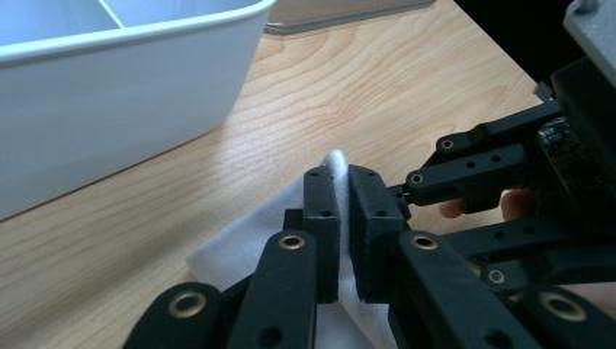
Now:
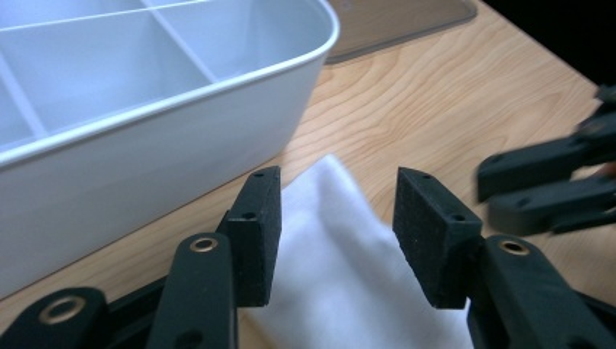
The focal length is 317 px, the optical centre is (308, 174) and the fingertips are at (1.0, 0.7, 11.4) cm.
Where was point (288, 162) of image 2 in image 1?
[228, 137]
